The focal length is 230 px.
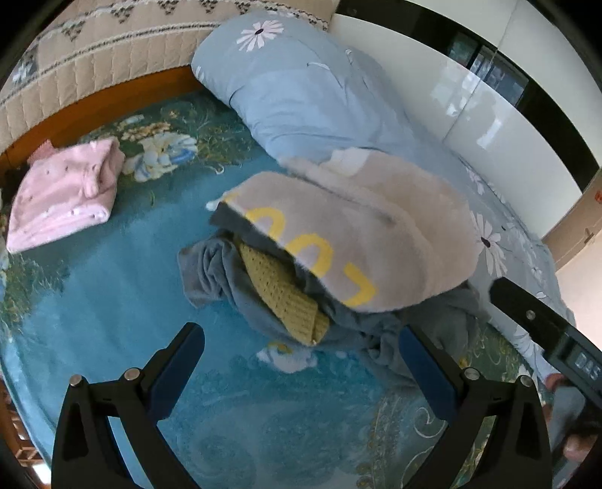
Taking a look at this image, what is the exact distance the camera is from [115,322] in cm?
22.9

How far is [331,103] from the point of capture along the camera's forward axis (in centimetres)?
47.1

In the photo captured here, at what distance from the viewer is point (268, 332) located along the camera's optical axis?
0.901ft

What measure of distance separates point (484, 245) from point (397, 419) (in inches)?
19.04

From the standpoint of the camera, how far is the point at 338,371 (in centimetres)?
27.4

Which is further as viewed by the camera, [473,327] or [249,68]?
[249,68]

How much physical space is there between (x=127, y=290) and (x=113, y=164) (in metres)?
0.25

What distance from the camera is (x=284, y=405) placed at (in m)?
0.24

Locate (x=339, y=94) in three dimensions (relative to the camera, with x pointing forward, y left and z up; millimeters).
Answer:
(477, -99, 419)

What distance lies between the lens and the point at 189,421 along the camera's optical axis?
19.7cm

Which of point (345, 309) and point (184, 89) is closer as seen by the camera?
point (345, 309)

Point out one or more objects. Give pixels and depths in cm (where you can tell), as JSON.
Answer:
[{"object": "folded pink garment", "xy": [63, 196]}, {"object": "rolled light-blue daisy quilt", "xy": [301, 82], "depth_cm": 44.8}, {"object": "teal floral bed sheet", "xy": [112, 293], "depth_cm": 24.7}, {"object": "crumpled grey garment", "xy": [225, 286], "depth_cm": 26.9}, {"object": "beige fleece garment", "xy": [376, 232]}]

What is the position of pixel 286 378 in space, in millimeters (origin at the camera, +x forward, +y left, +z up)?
(255, 17, -145)

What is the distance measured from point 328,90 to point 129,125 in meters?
0.57

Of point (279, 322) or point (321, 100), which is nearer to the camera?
point (279, 322)

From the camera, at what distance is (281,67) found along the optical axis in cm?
43.6

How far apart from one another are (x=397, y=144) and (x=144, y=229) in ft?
2.13

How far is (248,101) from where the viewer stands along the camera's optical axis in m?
0.46
